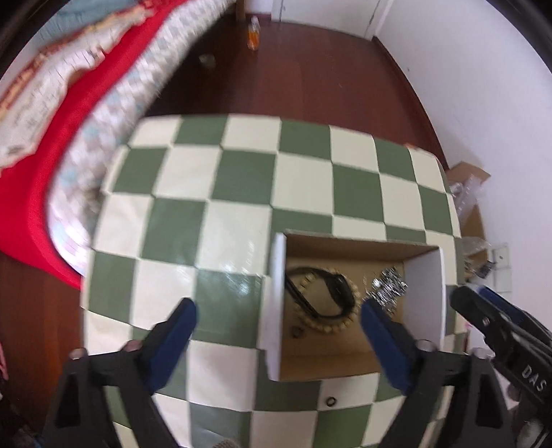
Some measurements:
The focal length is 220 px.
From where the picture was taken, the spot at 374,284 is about 0.24 m away.
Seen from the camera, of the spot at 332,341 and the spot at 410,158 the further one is the spot at 410,158.
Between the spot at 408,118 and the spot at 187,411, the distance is 1.53 m.
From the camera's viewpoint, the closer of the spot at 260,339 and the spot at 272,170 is the spot at 260,339.
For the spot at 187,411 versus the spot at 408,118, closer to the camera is the spot at 187,411.
